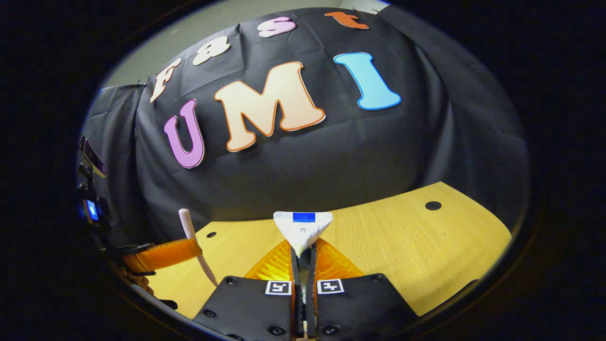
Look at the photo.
What's the camera's distance to the toothpaste tube located at column 303, row 229 (inches)? Answer in a sentence. The toothpaste tube located at column 303, row 229 has a depth from the camera of 4.3 in.
Tell me which of the spot at pixel column 387, row 277 and the spot at pixel column 381, row 175 is more distant from the lens. Answer in a sentence. Seen from the camera, of the spot at pixel column 387, row 277 and the spot at pixel column 381, row 175 the further one is the spot at pixel column 381, row 175.
What depth would a depth sensor at the camera report for the spot at pixel column 268, row 248 (inches)? Answer in a sentence. Looking through the camera, the spot at pixel column 268, row 248 is about 15.1 in away.
What's the depth of the spot at pixel column 244, row 120 in this frame (inches)? Answer in a sentence. The z-distance from the camera to the spot at pixel column 244, row 120 is 20.4 in.
